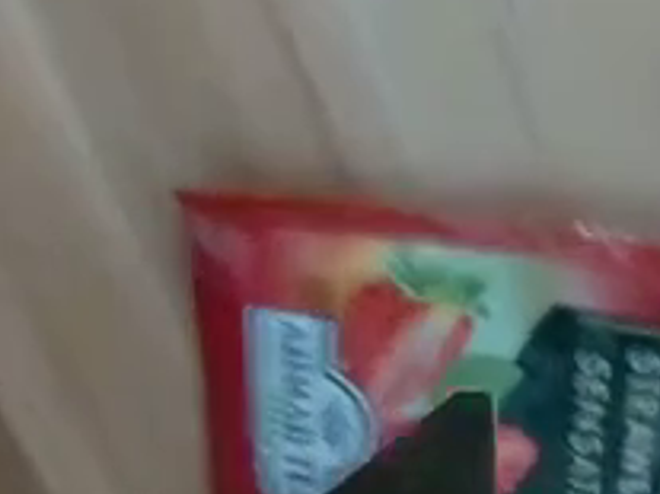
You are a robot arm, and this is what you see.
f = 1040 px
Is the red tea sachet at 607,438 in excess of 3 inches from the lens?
yes

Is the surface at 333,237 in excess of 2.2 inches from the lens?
yes

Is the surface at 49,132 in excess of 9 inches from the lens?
no

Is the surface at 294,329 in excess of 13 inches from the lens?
no

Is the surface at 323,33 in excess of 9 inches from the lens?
no

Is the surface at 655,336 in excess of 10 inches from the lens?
no

